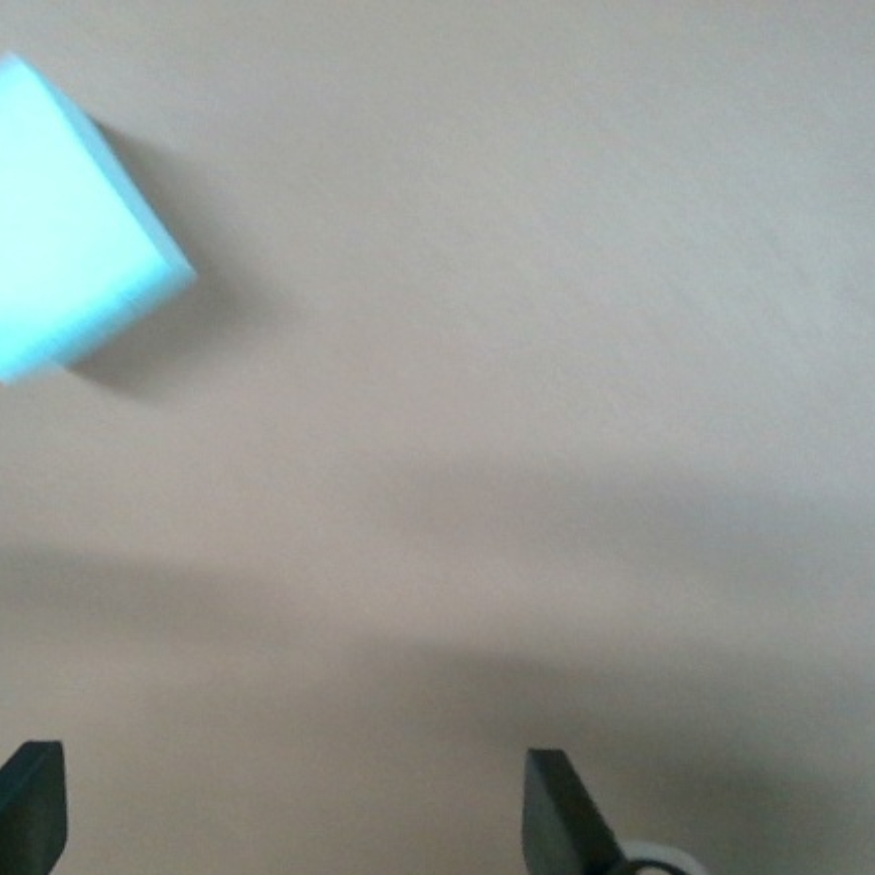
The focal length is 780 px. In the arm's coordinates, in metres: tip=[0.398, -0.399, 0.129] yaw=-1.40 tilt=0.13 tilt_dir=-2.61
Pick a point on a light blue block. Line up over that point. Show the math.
Light blue block: at (5, 200)
Where the gripper would land: (300, 580)
Offset right in the picture ≈ -0.075 m
Offset up in the picture ≈ 0.130 m
Picture right, in the arm's axes = (cos(yaw), sin(yaw)) = (cos(-1.40), sin(-1.40)) = (0.170, -0.985)
Picture up, in the arm's axes = (-sin(yaw), cos(yaw)) = (0.985, 0.170)
Move = offset right × picture right + offset up × picture up = -0.075 × (0.170, -0.985) + 0.130 × (0.985, 0.170) = (0.115, 0.096) m
Target = tip + move = (0.398, -0.399) + (0.115, 0.096) = (0.513, -0.303) m
Distance to move = √(0.115² + 0.096²) = 0.150 m
Lined up already (within 0.02 m)? 0.150 ≥ 0.02, so no
